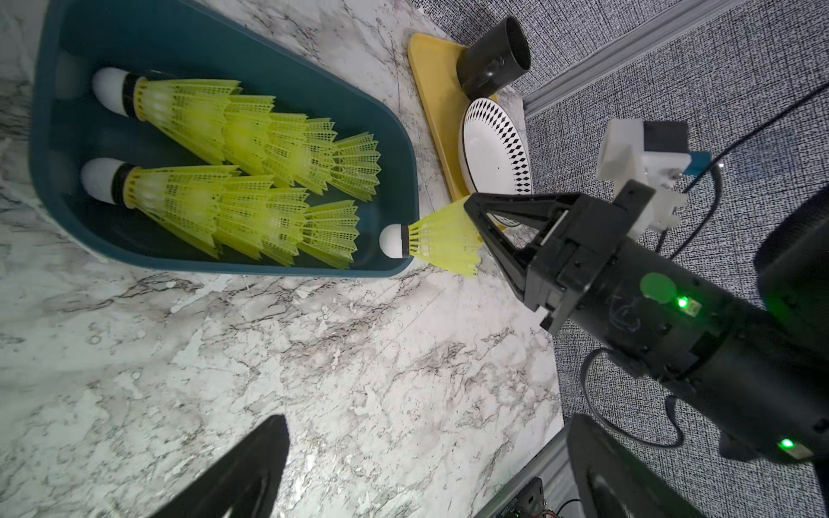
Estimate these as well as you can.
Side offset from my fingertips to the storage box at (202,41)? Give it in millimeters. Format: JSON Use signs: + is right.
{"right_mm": -155}
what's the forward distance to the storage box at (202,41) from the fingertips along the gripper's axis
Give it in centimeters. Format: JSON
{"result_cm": 18.6}
